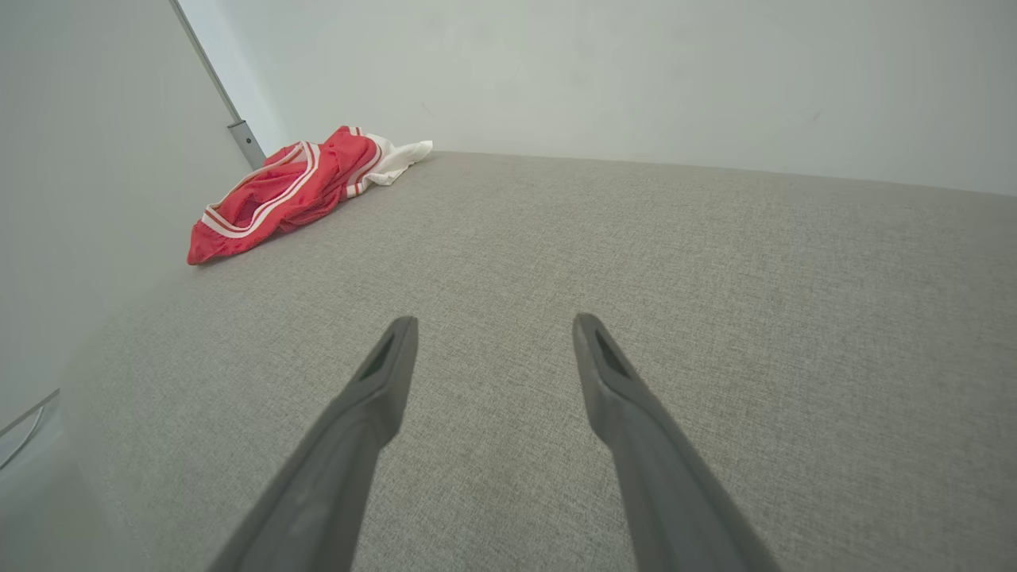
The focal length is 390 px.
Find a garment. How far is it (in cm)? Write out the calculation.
Location: (286, 194)
Edge pixels: (190, 238), (389, 140)
Size in the image = sqrt((389 - 190)^2 + (238 - 140)^2) = 222 px
True size ≈ 24.1 cm
Distance = focal length * true size / size in the image = 390 * 24.1 / 222 = 42.3 cm
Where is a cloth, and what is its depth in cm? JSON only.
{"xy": [318, 183], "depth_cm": 39.7}
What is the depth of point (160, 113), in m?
0.794
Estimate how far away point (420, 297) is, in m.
0.263
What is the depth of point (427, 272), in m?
0.283
